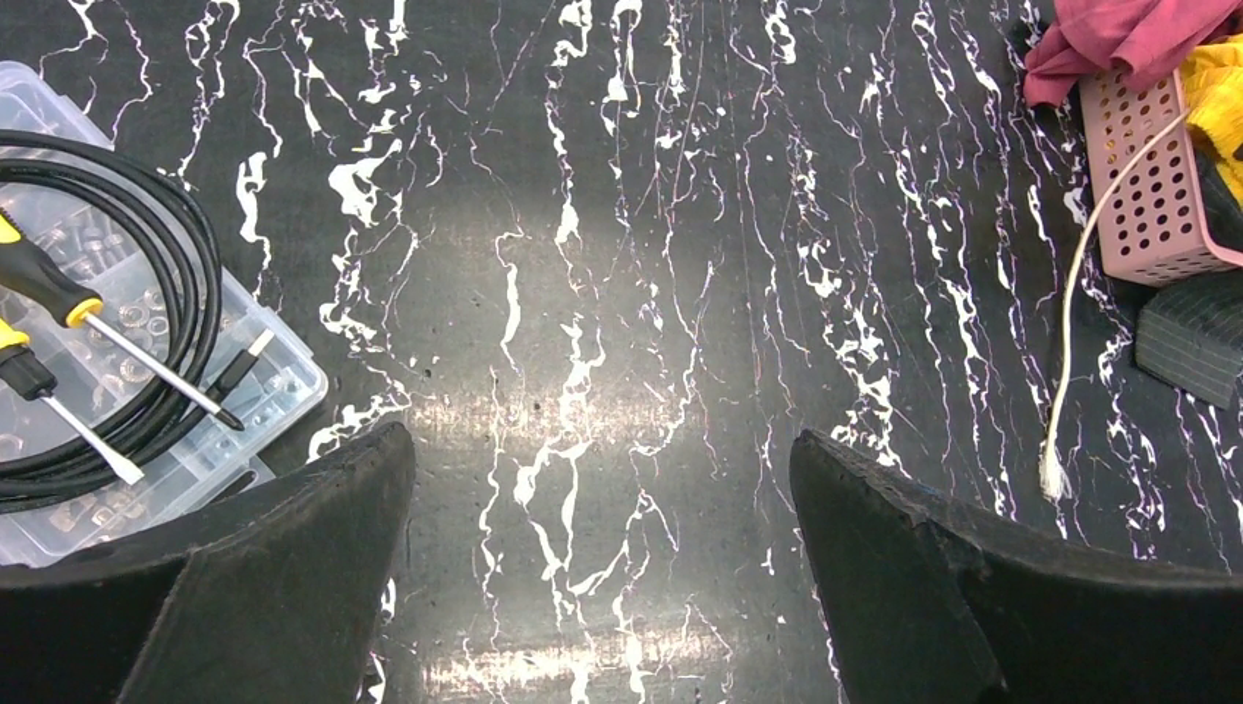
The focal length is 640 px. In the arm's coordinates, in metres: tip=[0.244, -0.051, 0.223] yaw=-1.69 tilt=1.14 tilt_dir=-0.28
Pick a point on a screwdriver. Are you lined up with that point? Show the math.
Screwdriver: pixel (32, 277)
Going straight down, the gripper lands at: (471, 477)
Offset right in the image ~ -0.180 m
Offset up in the image ~ 0.068 m
Image right, in the arm's axes = (cos(yaw), sin(yaw)) = (cos(-1.69), sin(-1.69)) = (-0.119, -0.993)
Image up, in the arm's axes = (-sin(yaw), cos(yaw)) = (0.993, -0.119)
Move = offset right * image right + offset up * image up = -0.180 * (-0.119, -0.993) + 0.068 * (0.993, -0.119) = (0.089, 0.171) m
Target = tip + move = (0.244, -0.051) + (0.089, 0.171) = (0.333, 0.120) m
Distance to move = sqrt(0.089**2 + 0.171**2) = 0.193 m
Lined up (within 0.02 m)? 0.193 >= 0.02, so no
